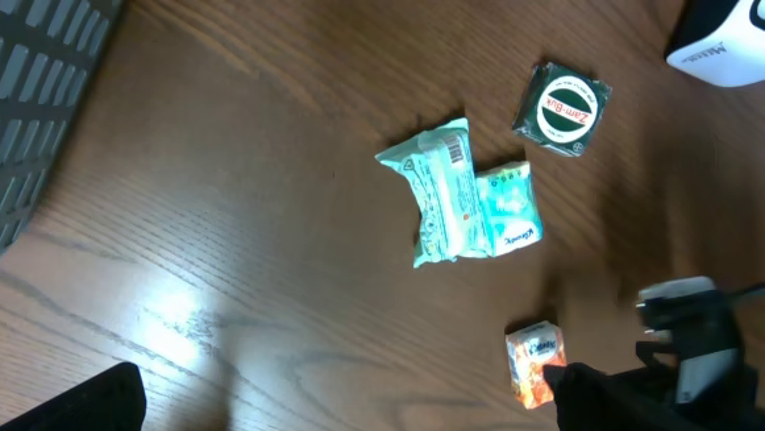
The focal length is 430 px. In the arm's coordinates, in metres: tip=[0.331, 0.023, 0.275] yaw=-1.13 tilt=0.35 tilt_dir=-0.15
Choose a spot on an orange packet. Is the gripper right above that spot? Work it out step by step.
Orange packet: pixel (535, 343)
Where the gripper would land: (280, 222)
Offset right in the picture ≈ 0.236 m
Offset up in the picture ≈ -0.116 m
Picture right, in the arm's axes = (cos(yaw), sin(yaw)) = (cos(-1.13), sin(-1.13)) = (0.427, -0.904)
Picture up, in the arm's axes = (-sin(yaw), cos(yaw)) = (0.904, 0.427)
Move = offset right * picture right + offset up * picture up = 0.236 * (0.427, -0.904) + (-0.116) * (0.904, 0.427) = (-0.004, -0.263) m
Goal = tip + move = (0.331, 0.023) + (-0.004, -0.263) = (0.327, -0.240) m
Length of the move = sqrt((-0.004)^2 + (-0.263)^2) = 0.263 m
Lined up (within 0.02 m)? 0.263 >= 0.02, so no
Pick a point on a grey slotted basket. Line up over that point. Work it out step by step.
Grey slotted basket: pixel (11, 50)
Where the gripper would land: (280, 222)
Offset right in the picture ≈ -0.131 m
Offset up in the picture ≈ 0.102 m
Picture right, in the arm's axes = (cos(yaw), sin(yaw)) = (cos(-1.13), sin(-1.13)) = (0.427, -0.904)
Picture up, in the arm's axes = (-sin(yaw), cos(yaw)) = (0.904, 0.427)
Move = offset right * picture right + offset up * picture up = -0.131 * (0.427, -0.904) + 0.102 * (0.904, 0.427) = (0.036, 0.162) m
Goal = tip + move = (0.331, 0.023) + (0.036, 0.162) = (0.367, 0.185) m
Length of the move = sqrt(0.036^2 + 0.162^2) = 0.166 m
Lined up before the move (within 0.02 m)? 0.166 >= 0.02, so no
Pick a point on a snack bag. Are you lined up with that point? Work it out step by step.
Snack bag: pixel (429, 158)
Where the gripper would land: (280, 222)
Offset right in the picture ≈ 0.118 m
Offset up in the picture ≈ 0.055 m
Picture right, in the arm's axes = (cos(yaw), sin(yaw)) = (cos(-1.13), sin(-1.13)) = (0.427, -0.904)
Picture up, in the arm's axes = (-sin(yaw), cos(yaw)) = (0.904, 0.427)
Move = offset right * picture right + offset up * picture up = 0.118 * (0.427, -0.904) + 0.055 * (0.904, 0.427) = (0.100, -0.083) m
Goal = tip + move = (0.331, 0.023) + (0.100, -0.083) = (0.431, -0.060) m
Length of the move = sqrt(0.100^2 + (-0.083)^2) = 0.130 m
Lined up (within 0.02 m)? 0.130 >= 0.02, so no
